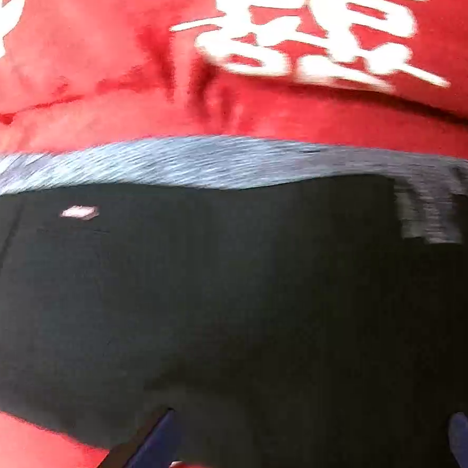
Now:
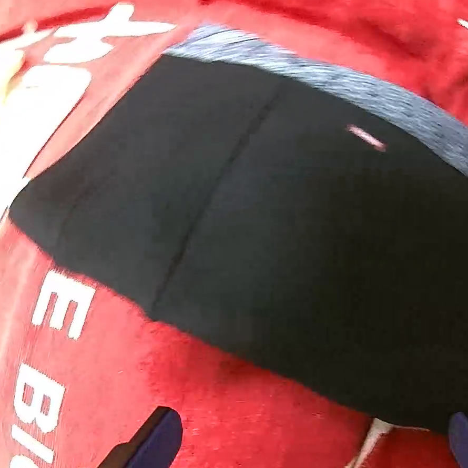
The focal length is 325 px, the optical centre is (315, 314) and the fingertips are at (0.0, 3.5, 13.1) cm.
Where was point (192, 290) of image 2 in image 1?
out of view
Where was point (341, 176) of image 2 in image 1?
[61, 260]
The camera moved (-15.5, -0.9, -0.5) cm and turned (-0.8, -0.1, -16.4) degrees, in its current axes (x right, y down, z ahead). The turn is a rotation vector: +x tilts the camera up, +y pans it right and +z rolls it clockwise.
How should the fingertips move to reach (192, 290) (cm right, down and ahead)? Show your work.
Match in image 1: out of view, so can't triangulate
Estimated depth ≈ 13.9 cm
Right of the camera ≈ -5.5 cm
Down from the camera ≈ -1.1 cm
Offset = (right, down, depth) − fingertips = (-5.5, -1.1, 13.9) − (0.0, 3.5, 13.1) = (-5.5, -4.6, 0.8) cm
Between the fingers? no
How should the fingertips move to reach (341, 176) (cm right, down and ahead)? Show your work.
Match in image 1: (61, 260)
Lens distortion: too large to triangulate
Estimated depth ≈ 17.0 cm
Right of the camera ≈ 1.5 cm
Down from the camera ≈ -7.7 cm
Offset = (right, down, depth) − fingertips = (1.5, -7.7, 17.0) − (0.0, 3.5, 13.1) = (1.5, -11.2, 3.9) cm
Between the fingers? no
